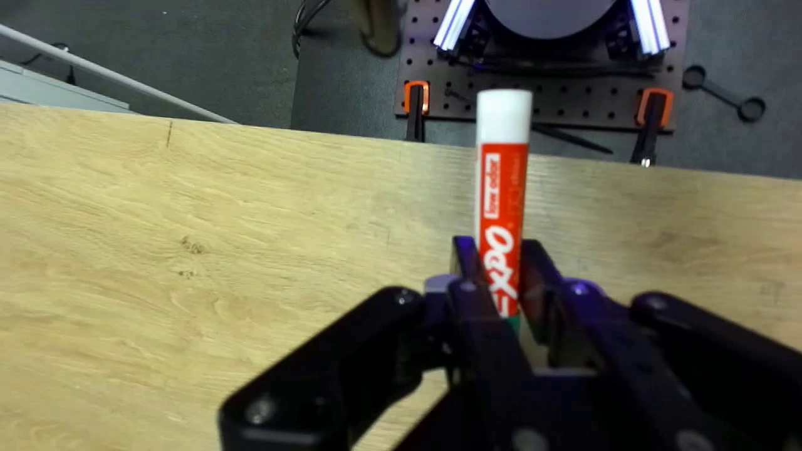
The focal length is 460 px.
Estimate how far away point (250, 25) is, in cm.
124.2
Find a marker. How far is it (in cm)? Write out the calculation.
Pixel: (502, 193)
Endpoints: (479, 205), (524, 207)
Size in pixels = √((524 - 479)² + (207 - 205)²) = 45 px
Actual size ≈ 1.6 cm
Distance from the camera = focal length × actual size / size in pixels = 460 × 1.6 / 45 = 16.4 cm
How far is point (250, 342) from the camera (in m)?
0.404
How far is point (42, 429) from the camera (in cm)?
46.1
